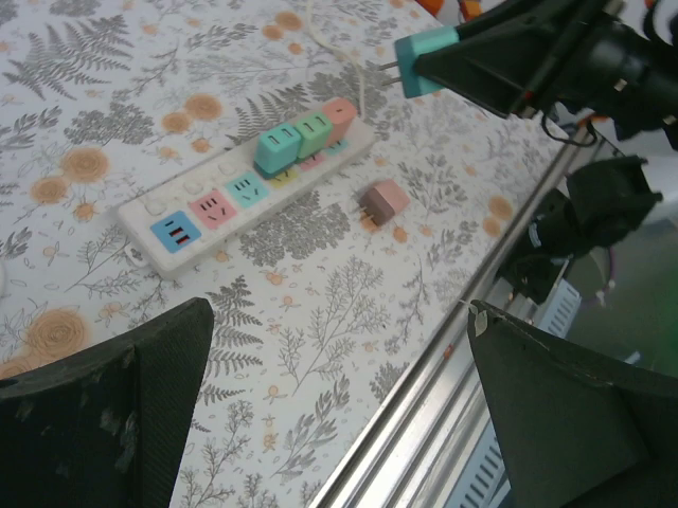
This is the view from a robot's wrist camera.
Operator: Is less or more of the white power strip found on the photo's right half than on its left half?
Robot: less
Operator: A cursor meant for the green block at (315, 131) was placed on the white power strip by mistake. Which direction, as seen in this photo, corrects it: right or left?
Robot: right
Operator: Answer true or false: the teal block at (278, 148) is to the right of the teal plug at (411, 54).
Robot: false
